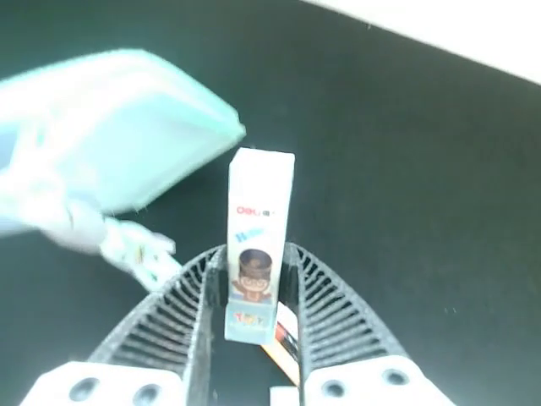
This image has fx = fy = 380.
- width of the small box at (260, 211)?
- 18 mm
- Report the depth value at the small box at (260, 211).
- 117 mm
